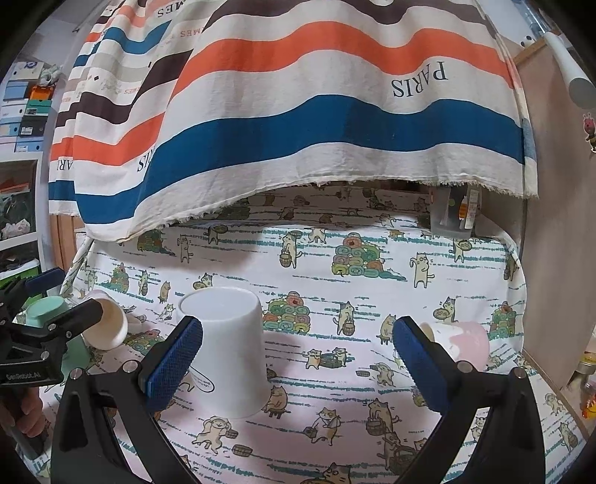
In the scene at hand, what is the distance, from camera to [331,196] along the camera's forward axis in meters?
0.464

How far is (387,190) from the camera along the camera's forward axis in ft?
1.443

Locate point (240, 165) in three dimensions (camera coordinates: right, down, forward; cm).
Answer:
(-7.4, -11.0, 27.3)

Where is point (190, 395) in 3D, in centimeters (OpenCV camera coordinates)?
(-11.4, 15.2, 18.6)

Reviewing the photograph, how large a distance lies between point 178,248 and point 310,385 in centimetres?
32.0

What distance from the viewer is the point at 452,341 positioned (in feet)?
0.660

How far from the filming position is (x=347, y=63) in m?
0.219

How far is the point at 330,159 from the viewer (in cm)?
24.4

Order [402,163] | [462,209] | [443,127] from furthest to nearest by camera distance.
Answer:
[402,163]
[462,209]
[443,127]

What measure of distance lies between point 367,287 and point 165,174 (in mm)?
317

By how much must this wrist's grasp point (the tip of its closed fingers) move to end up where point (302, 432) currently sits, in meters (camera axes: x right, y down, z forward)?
(0.003, 0.124, 0.026)

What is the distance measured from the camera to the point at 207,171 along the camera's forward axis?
0.809 ft

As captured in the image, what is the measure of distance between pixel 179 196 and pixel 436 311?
38.3cm

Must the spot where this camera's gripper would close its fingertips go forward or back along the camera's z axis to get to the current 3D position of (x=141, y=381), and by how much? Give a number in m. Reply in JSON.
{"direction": "back", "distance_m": 0.075}

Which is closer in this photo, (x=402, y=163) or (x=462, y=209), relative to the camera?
(x=462, y=209)

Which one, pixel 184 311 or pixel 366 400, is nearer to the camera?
pixel 184 311

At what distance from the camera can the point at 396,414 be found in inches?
6.53

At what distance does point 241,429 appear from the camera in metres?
0.155

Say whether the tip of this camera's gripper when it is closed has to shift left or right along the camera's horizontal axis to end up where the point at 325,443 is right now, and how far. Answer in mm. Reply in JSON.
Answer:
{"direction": "right", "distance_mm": 22}

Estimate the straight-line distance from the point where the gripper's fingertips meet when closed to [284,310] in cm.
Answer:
22.2

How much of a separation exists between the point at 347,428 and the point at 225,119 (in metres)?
0.362

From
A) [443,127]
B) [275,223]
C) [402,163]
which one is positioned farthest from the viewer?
[275,223]

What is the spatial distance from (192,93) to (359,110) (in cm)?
22.1

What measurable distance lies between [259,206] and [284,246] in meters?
0.152

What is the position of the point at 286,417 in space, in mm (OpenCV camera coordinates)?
(-11, 156, 173)

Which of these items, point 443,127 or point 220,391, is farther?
point 443,127

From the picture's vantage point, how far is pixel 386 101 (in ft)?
0.916
